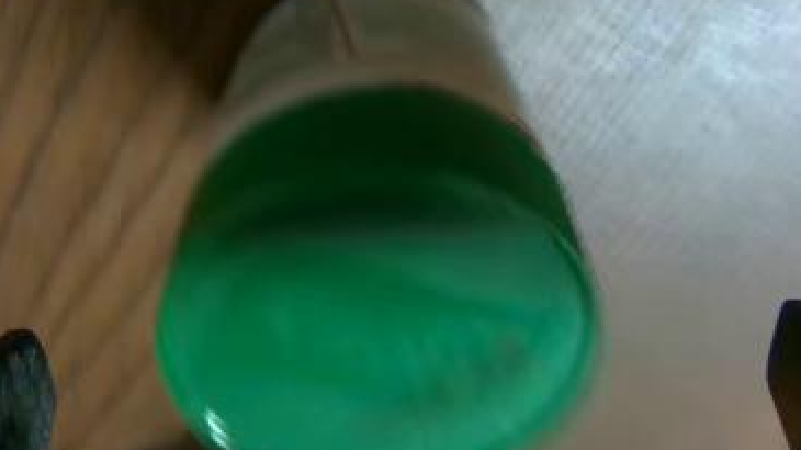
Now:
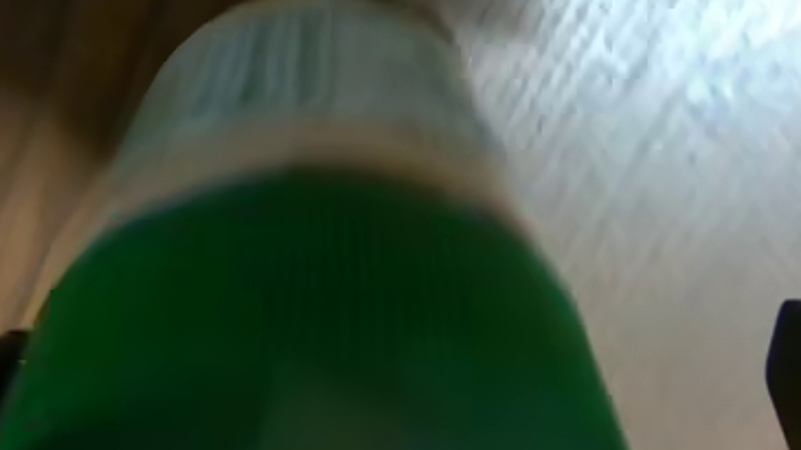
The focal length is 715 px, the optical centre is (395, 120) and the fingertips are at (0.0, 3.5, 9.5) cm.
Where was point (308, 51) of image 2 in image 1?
[414, 13]
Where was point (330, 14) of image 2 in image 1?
out of view
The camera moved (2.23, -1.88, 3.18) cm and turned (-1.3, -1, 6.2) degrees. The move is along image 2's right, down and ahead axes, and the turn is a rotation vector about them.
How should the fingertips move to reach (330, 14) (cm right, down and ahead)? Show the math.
In image 1: out of view, so can't triangulate
Depth ~ 12.7 cm
Right of the camera = (x - centre x) * depth / focal length = (330 - 395) * 12.7 / 715 = -1.2 cm
Down from the camera = (y - centre y) * depth / focal length = (14 - 120) * 12.7 / 715 = -1.9 cm
Offset = (right, down, depth) - fingertips = (-1.2, -1.9, 12.7) - (0.0, 3.5, 9.5) = (-1.2, -5.4, 3.2) cm
Between the fingers? no
